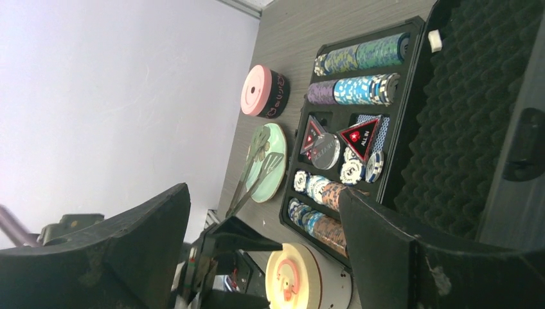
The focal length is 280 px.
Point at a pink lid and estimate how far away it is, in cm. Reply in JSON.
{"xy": [256, 89], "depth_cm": 67.0}
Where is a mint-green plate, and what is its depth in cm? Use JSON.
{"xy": [265, 191], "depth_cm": 65.0}
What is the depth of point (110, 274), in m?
0.074
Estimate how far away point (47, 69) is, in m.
0.746
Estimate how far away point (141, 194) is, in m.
0.916
